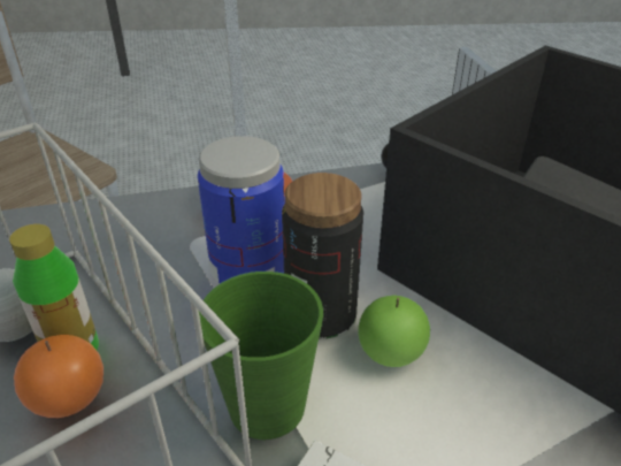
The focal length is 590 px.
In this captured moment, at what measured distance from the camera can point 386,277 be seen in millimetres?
629

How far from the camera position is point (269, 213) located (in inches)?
22.07

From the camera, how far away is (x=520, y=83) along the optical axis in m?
0.678

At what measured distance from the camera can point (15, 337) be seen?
1.782ft

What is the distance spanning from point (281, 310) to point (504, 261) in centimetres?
19.8

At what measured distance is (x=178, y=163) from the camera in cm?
261.5

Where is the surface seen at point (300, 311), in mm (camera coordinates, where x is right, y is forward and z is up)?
(-8, 469, -62)

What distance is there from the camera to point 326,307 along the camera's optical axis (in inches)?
20.78

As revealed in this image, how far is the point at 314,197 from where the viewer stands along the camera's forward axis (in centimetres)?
48.8

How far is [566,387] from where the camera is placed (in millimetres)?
514

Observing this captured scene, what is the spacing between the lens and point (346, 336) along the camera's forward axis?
22.16 inches

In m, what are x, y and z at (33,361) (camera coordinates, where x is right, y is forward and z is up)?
(-0.215, 0.467, -0.100)

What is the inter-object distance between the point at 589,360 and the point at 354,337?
0.675ft

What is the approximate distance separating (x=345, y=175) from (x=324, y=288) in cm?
31.1

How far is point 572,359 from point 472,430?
0.110 m

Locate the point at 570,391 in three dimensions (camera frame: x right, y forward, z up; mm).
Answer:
(229, 510, -139)
